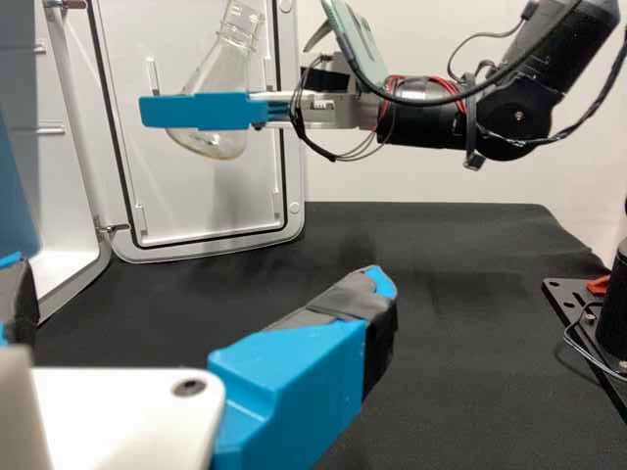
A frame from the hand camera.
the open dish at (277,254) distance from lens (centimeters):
Not in view.
the point at (176,191) depth (centimeters):
58.7
true distance the point at (410,245) to the incubator door at (196,196) (centimeters):
31.1
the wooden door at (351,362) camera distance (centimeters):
Wooden door not found.
